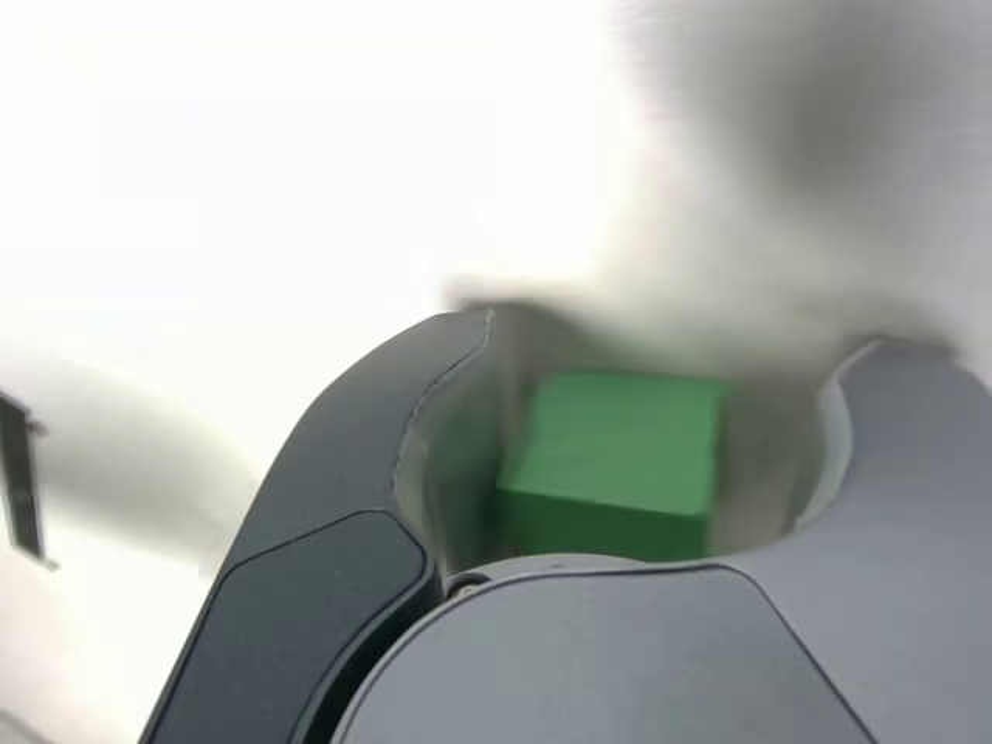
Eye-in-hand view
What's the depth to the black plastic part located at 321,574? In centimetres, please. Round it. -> 7
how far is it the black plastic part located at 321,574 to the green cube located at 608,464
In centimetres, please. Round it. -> 6
